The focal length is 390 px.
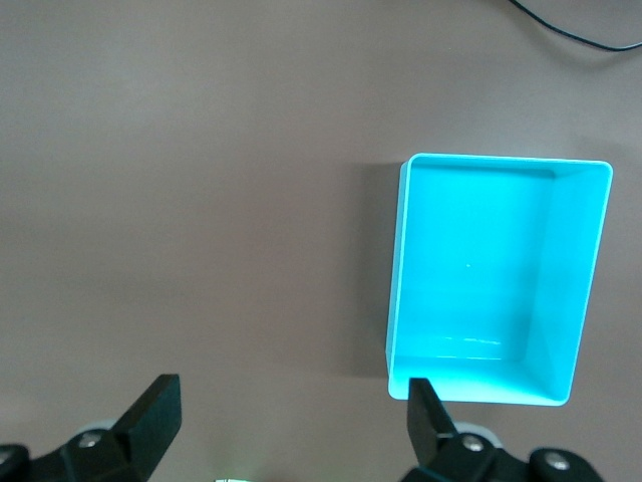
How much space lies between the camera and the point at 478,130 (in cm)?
54.4

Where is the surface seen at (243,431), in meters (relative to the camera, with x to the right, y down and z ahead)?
(-0.135, 0.317, 0.649)

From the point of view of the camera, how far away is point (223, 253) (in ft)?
1.929

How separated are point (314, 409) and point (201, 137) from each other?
0.462 meters

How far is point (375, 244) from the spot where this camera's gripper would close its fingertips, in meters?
0.430

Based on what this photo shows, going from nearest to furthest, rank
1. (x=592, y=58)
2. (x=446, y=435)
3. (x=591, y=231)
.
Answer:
(x=446, y=435) → (x=591, y=231) → (x=592, y=58)

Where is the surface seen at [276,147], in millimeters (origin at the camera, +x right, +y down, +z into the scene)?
(-67, -136, 555)

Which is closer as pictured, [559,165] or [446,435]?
[446,435]

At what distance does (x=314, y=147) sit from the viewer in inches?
21.81

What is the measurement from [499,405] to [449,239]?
293 mm

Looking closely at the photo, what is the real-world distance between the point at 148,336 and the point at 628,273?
74.8 centimetres

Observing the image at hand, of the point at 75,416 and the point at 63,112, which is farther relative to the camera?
the point at 75,416

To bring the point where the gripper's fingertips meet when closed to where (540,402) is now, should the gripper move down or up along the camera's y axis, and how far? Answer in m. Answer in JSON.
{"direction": "down", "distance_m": 0.156}

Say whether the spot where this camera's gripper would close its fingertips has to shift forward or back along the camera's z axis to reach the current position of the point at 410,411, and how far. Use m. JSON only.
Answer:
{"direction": "back", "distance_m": 0.021}

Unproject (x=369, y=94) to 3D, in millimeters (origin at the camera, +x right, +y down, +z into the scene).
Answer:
(64, -205, 538)

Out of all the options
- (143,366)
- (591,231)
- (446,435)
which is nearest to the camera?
(446,435)

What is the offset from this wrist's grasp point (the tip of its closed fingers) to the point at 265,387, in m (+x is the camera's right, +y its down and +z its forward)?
(-0.084, 0.176, 0.468)

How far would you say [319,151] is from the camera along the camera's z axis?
1.820 ft

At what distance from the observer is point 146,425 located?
121 millimetres

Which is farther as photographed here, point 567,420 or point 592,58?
point 567,420

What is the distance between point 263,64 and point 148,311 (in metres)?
0.410

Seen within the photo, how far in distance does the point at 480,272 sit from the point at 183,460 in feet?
1.927

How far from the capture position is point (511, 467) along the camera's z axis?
0.331 feet

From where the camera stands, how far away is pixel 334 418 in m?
0.641

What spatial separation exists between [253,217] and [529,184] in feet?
1.326

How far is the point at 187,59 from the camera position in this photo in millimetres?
533

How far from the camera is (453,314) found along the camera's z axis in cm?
60.0
